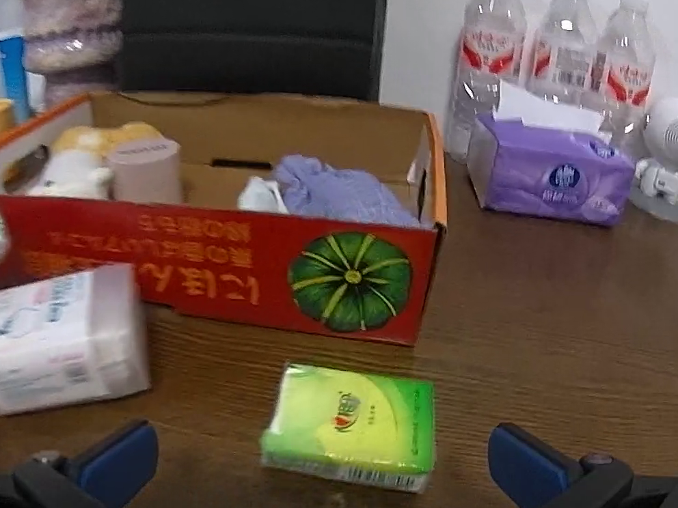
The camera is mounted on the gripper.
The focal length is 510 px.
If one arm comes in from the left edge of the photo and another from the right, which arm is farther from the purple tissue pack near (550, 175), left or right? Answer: left
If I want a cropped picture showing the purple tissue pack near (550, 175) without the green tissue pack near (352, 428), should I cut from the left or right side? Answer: left
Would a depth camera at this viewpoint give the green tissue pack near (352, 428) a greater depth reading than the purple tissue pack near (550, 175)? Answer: no
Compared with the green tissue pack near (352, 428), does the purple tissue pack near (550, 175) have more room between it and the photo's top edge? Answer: no
